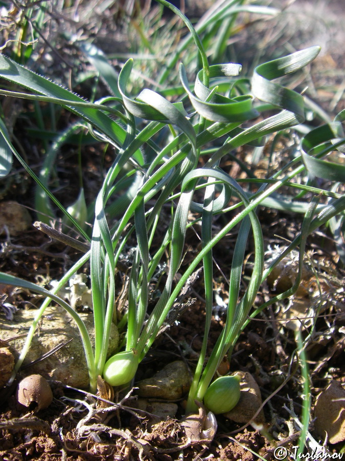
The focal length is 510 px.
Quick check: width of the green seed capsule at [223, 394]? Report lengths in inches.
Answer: Roughly 0.4 inches.
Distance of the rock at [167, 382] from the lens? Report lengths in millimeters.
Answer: Roughly 178 millimeters.
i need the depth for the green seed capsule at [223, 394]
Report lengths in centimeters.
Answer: Roughly 16.8 centimeters.
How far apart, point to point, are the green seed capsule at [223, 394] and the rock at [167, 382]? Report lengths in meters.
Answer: Roughly 0.021 meters.
